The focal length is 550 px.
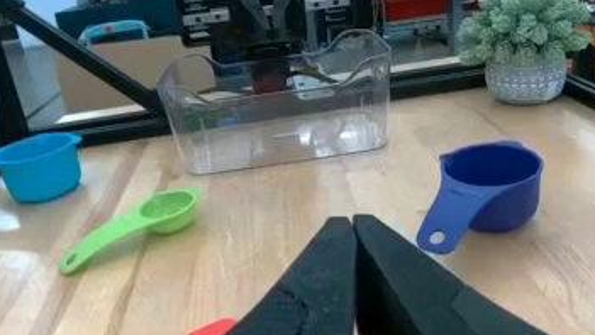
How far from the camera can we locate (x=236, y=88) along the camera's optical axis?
0.585m

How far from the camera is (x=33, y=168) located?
571mm

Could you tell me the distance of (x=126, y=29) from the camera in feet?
8.113

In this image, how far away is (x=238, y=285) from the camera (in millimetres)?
404

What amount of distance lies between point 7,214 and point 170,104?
0.207 meters

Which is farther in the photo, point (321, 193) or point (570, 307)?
point (321, 193)

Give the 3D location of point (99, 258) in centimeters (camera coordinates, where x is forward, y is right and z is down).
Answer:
(46.5, -16.6, 7.6)

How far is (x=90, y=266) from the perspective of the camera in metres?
0.456

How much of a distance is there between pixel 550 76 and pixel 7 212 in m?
0.608

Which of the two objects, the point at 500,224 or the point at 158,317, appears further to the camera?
the point at 500,224

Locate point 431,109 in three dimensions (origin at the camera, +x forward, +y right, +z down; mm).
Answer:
(692, 168, -74)

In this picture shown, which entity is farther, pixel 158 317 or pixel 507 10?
pixel 507 10

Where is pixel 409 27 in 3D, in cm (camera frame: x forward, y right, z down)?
(358.8, 73.2, -91.6)

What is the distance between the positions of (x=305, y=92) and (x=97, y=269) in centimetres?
25.5

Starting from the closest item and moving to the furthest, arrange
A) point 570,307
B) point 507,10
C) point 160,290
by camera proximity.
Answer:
point 570,307, point 160,290, point 507,10

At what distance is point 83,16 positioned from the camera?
2.493m

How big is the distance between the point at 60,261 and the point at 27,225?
0.097 m

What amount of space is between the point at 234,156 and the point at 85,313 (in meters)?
0.236

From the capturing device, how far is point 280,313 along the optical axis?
0.222 ft

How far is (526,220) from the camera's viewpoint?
16.46 inches

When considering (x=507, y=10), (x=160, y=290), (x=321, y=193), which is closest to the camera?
(x=160, y=290)

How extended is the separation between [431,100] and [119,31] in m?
2.084

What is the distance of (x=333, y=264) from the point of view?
0.083 m
